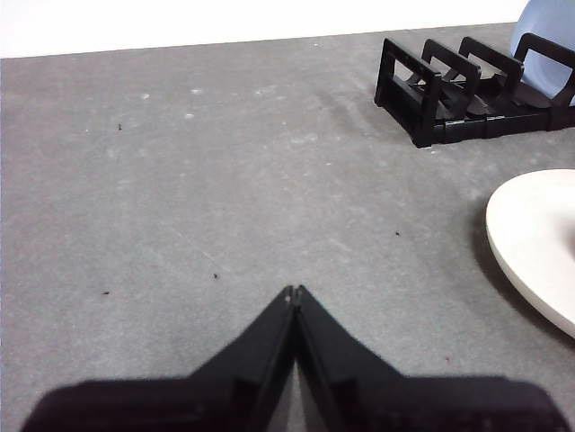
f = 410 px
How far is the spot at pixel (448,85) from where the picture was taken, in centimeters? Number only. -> 46.9
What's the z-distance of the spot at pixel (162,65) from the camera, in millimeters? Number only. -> 598
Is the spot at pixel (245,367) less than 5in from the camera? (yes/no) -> yes
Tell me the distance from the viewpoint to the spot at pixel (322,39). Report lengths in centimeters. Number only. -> 71.0
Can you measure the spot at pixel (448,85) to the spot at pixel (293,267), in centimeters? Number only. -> 31.1
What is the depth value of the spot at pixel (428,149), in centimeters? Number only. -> 42.9
